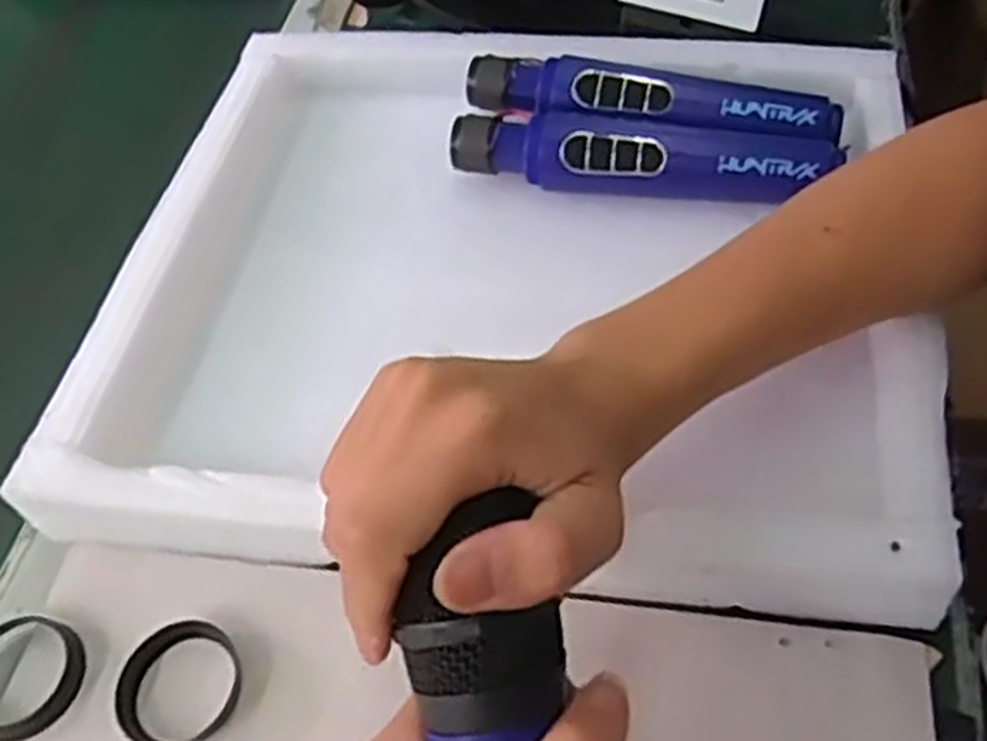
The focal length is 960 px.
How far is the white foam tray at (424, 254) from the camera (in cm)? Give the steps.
Edges: (5, 479), (962, 581)
True size ≈ 44.6 cm
Size in the image = √((962 − 5)² + (581 − 479)²) = 962 px
Distance = focal length × true size ÷ size in the image = 960 × 44.6 ÷ 962 = 44.5 cm
